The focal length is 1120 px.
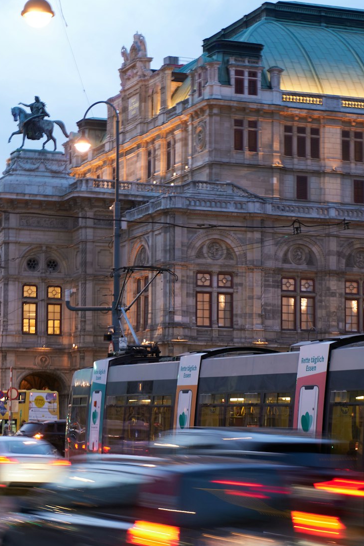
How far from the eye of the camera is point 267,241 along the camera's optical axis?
63.8m

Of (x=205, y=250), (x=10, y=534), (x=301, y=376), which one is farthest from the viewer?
(x=205, y=250)

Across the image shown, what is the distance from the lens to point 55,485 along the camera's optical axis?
35.4 ft

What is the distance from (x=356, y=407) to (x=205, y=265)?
4122 centimetres

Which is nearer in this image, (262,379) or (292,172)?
(262,379)

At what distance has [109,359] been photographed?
32696 millimetres

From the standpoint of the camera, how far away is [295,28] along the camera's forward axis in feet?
259

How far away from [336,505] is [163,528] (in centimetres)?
260

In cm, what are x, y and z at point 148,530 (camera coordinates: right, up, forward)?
(-28, -211, 915)

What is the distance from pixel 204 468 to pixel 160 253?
5258cm

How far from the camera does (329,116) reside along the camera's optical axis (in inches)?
2825

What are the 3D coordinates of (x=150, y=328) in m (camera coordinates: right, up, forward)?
(-1.77, -3.06, 62.19)

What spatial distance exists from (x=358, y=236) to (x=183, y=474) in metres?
57.0

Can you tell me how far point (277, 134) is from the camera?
70.5 metres

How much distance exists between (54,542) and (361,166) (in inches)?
2551

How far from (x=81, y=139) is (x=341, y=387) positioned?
2155 centimetres

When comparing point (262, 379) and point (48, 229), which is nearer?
point (262, 379)

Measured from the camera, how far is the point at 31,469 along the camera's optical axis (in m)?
25.9

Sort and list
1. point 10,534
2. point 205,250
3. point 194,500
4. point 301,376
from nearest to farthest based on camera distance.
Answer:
point 194,500 → point 10,534 → point 301,376 → point 205,250

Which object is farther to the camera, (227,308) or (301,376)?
(227,308)

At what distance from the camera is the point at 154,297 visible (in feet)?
206

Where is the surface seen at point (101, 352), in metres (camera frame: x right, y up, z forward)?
(-4.96, -4.90, 68.58)

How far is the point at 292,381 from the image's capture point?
23513 mm
